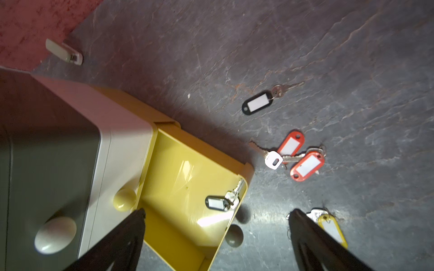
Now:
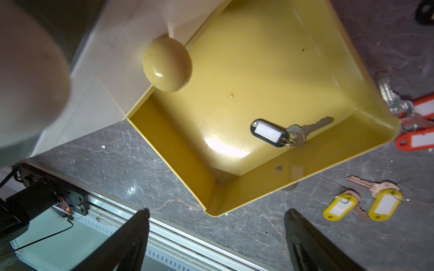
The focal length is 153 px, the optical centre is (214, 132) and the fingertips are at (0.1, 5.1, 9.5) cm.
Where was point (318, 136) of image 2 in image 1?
[245, 193]
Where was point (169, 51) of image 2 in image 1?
[122, 195]
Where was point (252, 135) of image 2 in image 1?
[209, 209]
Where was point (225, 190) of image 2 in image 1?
[210, 264]
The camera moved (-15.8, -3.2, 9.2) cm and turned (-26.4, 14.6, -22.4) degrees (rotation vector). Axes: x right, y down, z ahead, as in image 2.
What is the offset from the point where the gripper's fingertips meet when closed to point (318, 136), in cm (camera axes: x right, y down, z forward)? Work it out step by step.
In image 1: (245, 193)
Lens distortion: small
With the camera's turn undone = (245, 193) rotated by (26.4, -14.6, 22.4) degrees = (195, 120)
Shift in x = 195 - 318 = -123 px
Pixels from centre = 195 - 214 = -19 px
Depth = (focal length * move right - pixels from centre * move ahead) / shift = (153 * (-15.8) - (-19) * 9.2) / (-123) = (-2417.4 - (-174.8)) / (-123) = -2242.6 / (-123) = 18.2 cm
Right of the camera = (x - centre x) * depth / focal length = (318 - 214) * 18.2 / 153 = 12.4 cm
Down from the camera = (y - centre y) * depth / focal length = (136 - 132) * 18.2 / 153 = 0.5 cm
From the fingertips = (right, down, depth) - fingertips = (12.4, 0.5, 18.2) - (0.1, 5.1, 9.5) = (12.3, -4.6, 8.7) cm
Between the fingers? no
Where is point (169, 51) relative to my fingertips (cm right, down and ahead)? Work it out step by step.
In image 1: (122, 195)
Lens distortion: small
With the camera's turn undone = (122, 195) rotated by (26.4, -14.6, 22.4) degrees = (55, 73)
Shift in x = 55 - 169 = -114 px
Pixels from centre = 55 - 214 = -159 px
Depth = (focal length * move right - pixels from centre * move ahead) / shift = (153 * (-15.8) - (-159) * 9.2) / (-114) = (-2417.4 - (-1462.8)) / (-114) = -954.6 / (-114) = 8.4 cm
Right of the camera ≈ -2.5 cm
Down from the camera ≈ -4.2 cm
From the fingertips = (right, down, depth) - fingertips = (-2.5, -4.2, 8.4) - (0.1, 5.1, 9.5) = (-2.6, -9.3, -1.1) cm
Between the fingers? no
